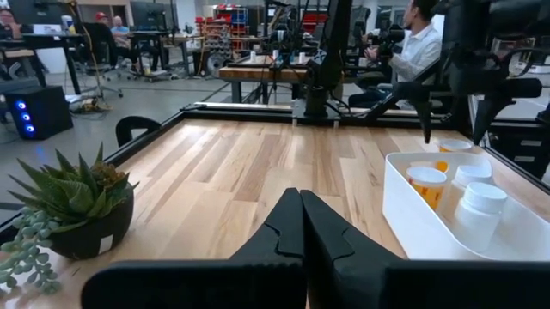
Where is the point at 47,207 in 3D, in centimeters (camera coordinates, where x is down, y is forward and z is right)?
(4.9, 26.3, -21.9)

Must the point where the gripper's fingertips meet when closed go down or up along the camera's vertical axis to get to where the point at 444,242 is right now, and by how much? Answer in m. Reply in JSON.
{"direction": "down", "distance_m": 0.055}

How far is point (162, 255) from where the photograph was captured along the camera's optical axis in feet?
1.045

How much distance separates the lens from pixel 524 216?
298mm

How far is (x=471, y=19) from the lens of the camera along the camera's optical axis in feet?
1.246

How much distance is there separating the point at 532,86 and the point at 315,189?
0.337 metres

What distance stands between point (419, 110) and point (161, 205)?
1.380ft

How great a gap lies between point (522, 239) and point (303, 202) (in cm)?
34.3

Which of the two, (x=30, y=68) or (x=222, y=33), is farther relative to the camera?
(x=222, y=33)

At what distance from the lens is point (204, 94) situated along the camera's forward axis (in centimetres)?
420.4

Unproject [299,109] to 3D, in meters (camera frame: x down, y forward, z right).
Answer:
(-0.133, 0.791, 0.064)

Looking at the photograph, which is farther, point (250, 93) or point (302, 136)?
point (250, 93)

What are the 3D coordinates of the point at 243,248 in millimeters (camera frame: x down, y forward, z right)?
(21, 64, -8)

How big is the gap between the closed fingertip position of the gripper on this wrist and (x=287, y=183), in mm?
362

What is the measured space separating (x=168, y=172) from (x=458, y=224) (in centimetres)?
44.7

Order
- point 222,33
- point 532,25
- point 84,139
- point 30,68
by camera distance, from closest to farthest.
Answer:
point 532,25 → point 84,139 → point 30,68 → point 222,33

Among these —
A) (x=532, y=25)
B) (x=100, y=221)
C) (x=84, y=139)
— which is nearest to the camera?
(x=100, y=221)

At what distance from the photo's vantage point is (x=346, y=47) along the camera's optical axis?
65.4 centimetres

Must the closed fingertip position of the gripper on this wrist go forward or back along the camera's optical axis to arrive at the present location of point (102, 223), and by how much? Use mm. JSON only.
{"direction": "forward", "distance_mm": 177}

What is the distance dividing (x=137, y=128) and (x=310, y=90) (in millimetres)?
430

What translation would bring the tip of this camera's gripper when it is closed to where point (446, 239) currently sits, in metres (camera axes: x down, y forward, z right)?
(0.051, 0.125, 0.134)

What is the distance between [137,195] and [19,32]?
411.7 cm

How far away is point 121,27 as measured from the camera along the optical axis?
437.5cm

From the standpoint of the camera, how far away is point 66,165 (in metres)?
0.271

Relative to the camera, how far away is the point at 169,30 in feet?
15.194

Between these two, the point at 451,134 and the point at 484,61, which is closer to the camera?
the point at 484,61

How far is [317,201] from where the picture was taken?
0.309 ft
